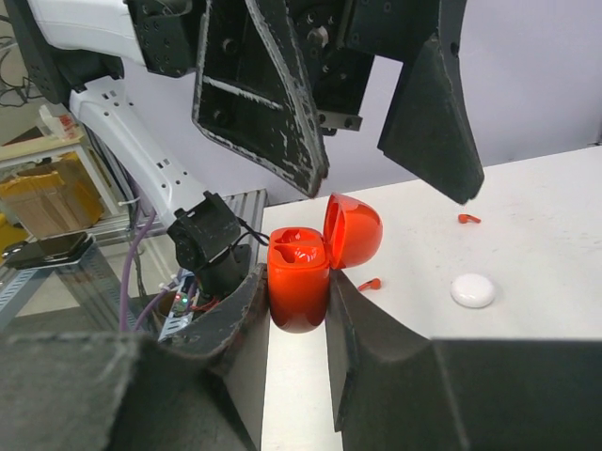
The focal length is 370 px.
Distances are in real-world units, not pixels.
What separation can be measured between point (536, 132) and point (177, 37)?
0.771 meters

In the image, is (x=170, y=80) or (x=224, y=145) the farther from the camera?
(x=170, y=80)

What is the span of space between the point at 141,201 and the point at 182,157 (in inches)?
5.51

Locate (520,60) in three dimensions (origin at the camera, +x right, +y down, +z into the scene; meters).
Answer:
(0.411, -0.316, 0.681)

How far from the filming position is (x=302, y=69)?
13.1 cm

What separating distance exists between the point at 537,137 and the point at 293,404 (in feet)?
2.431

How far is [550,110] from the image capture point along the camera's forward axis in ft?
2.410

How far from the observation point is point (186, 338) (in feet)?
0.245

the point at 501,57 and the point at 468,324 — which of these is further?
the point at 501,57

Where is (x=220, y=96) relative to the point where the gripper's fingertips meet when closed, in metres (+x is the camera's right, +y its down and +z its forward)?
(-0.035, -0.077, 0.015)

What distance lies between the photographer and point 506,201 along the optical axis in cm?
60.1

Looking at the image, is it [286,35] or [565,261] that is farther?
[565,261]

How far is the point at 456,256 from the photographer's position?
51.8cm

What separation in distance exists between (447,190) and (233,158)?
25.73 inches

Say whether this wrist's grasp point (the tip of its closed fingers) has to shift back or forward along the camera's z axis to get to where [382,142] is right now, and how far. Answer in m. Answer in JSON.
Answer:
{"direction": "forward", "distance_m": 0.070}

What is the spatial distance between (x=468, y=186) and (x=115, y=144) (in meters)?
0.422

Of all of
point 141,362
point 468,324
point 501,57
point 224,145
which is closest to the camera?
point 141,362

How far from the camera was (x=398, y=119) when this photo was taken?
0.206m

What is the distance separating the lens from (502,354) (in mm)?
33

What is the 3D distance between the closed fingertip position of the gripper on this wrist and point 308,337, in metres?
0.323

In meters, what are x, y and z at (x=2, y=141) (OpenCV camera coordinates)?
(-1.689, -0.489, 2.039)

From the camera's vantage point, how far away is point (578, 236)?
502 millimetres

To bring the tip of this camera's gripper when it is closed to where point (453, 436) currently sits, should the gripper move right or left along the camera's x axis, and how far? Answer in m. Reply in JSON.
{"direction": "right", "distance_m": 0.016}

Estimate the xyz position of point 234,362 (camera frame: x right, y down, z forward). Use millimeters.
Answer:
(-11, 22, 61)

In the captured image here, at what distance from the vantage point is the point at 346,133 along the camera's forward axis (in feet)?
2.481

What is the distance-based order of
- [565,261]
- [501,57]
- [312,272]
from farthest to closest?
[501,57] > [565,261] > [312,272]

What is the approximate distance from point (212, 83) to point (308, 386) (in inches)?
13.22
